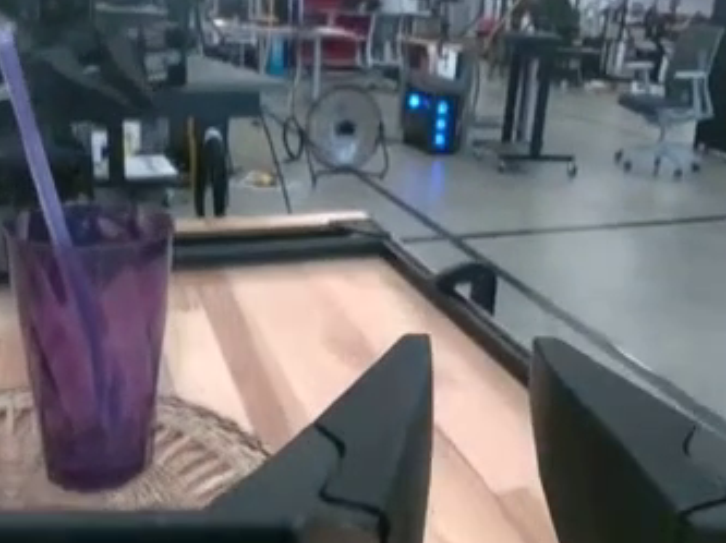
how should u move the fingers to reach the purple cup (side, height, depth)
[cm] Count right and down and forward as positive.
[-18.7, 16.1, 23.6]

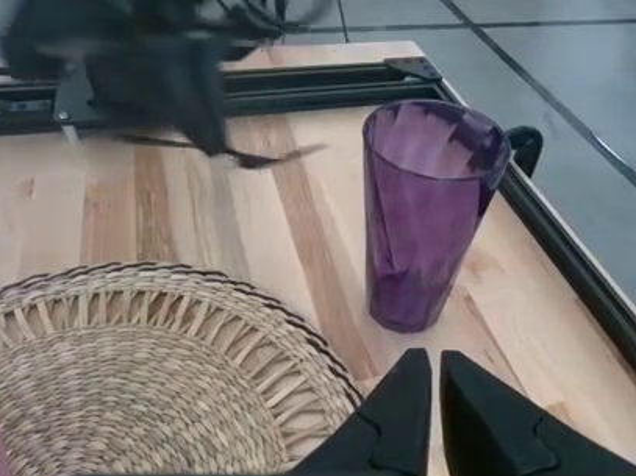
how should u move the fingers to reach the cup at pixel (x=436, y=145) (side, height, depth)
[cm] Count right and down and forward as positive.
[2.2, -2.4, 25.5]

